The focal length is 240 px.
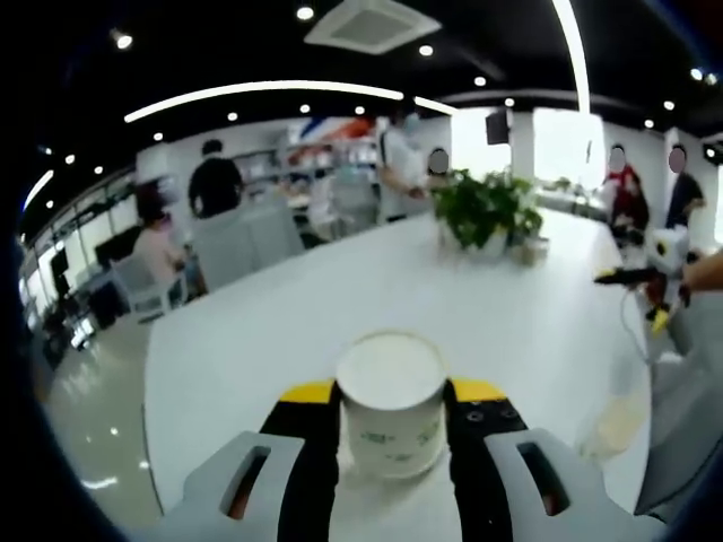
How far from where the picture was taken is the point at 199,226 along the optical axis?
2.286 feet

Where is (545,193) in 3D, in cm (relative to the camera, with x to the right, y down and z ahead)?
(216.2, -114.1, 259.0)

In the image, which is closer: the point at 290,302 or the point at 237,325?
the point at 237,325

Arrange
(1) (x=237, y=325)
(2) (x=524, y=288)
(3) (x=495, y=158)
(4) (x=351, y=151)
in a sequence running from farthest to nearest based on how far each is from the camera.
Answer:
(4) (x=351, y=151) > (3) (x=495, y=158) > (2) (x=524, y=288) > (1) (x=237, y=325)

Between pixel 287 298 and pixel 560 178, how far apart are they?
442.8cm

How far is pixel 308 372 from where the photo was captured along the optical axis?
397 millimetres

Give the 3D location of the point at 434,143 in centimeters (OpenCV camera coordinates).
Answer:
(119.6, -325.3, 512.3)

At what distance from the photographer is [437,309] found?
544mm

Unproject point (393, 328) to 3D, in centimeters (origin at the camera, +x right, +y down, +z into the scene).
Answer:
(1.8, 10.4, 49.7)

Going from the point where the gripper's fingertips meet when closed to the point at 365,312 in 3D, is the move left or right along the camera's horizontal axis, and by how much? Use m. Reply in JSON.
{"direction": "left", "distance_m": 0.043}

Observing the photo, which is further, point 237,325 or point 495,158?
point 495,158

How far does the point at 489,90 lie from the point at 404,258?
474.7 cm

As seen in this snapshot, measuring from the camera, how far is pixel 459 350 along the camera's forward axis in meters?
0.419

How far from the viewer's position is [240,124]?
3309 millimetres

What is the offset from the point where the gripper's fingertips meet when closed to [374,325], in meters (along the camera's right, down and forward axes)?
(-0.020, 0.052, 0.388)

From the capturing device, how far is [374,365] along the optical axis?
10.5 cm

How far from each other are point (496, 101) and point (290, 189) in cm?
479.3

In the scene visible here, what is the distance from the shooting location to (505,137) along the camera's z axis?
1608 millimetres

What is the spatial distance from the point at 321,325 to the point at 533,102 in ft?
18.724

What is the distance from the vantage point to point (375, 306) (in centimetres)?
57.8

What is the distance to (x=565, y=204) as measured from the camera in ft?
7.524

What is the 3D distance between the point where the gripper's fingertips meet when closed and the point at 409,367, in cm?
2.8

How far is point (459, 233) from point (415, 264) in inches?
7.13

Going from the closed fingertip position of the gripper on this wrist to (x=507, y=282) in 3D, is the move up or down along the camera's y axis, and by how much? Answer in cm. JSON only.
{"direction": "up", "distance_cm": 3.7}

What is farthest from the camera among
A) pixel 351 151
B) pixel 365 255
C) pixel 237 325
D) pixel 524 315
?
pixel 351 151

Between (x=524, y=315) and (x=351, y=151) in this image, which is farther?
(x=351, y=151)

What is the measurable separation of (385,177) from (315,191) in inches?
53.76
